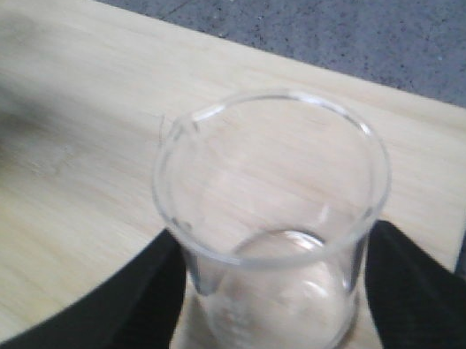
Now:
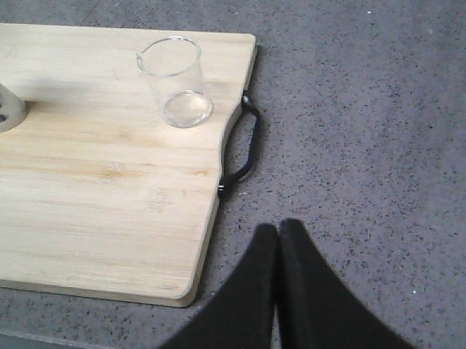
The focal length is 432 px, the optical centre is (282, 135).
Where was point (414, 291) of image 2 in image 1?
out of view
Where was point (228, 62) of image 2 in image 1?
[419, 173]
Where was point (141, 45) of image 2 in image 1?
[238, 78]
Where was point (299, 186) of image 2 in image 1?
out of view
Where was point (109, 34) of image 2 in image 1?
[190, 43]
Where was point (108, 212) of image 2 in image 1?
out of view
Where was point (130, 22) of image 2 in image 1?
[241, 31]
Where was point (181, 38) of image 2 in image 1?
[328, 100]
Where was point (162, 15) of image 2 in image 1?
[299, 32]
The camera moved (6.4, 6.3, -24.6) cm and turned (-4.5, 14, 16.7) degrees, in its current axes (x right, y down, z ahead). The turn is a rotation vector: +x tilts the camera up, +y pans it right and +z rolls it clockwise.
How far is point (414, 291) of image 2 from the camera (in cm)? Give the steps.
Match in image 1: out of view, so can't triangulate
Depth by eye ≈ 28.4 cm
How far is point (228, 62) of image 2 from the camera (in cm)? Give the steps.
Match in image 1: (419, 173)
Lens distortion: small
With the camera's turn undone = (419, 173) rotated by (4.5, -14, -16.7) degrees = (310, 114)
Parallax in x = 310 − 228 = 82 px
Pixels from centre = 310 − 282 = 28 px
Depth = (focal length × move right − pixels from centre × move ahead) ÷ parallax = (432 × 6.4 − 28 × (-24.6)) ÷ 82 = (2764.8 − (-688.8)) ÷ 82 = 3453.6 ÷ 82 = 42.1 cm
